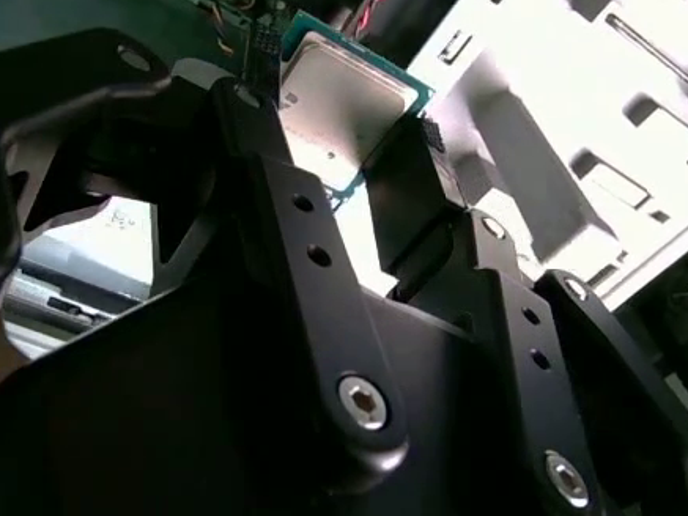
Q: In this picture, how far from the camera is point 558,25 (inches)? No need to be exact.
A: 14
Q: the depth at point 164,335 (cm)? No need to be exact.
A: 7
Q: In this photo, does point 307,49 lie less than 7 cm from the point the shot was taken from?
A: No
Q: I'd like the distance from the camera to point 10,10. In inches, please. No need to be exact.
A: 9
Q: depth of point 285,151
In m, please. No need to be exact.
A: 0.11
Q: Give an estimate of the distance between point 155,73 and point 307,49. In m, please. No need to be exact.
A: 0.04
